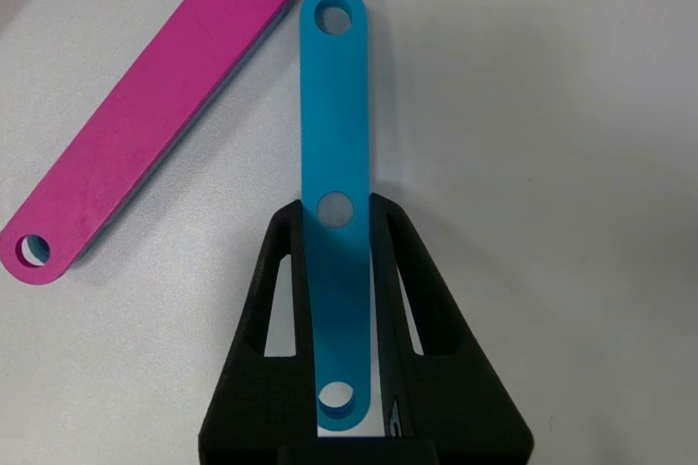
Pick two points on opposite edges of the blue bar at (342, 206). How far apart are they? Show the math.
True span ≈ 1.8 cm
Endpoints: (303, 207), (369, 206)
Span in pixels = √((369 - 303)² + (207 - 206)²) = 66 px
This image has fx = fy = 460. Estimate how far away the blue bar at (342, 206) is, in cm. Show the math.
Distance = focal length × true span / span in pixels = 460 × 1.8 / 66 = 12.5 cm
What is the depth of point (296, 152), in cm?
13.5
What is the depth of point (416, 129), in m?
0.134
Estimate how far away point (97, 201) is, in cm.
12.4
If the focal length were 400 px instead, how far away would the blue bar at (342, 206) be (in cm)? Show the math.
Distance = focal length × true span / span in pixels = 400 × 1.8 / 66 = 10.9 cm
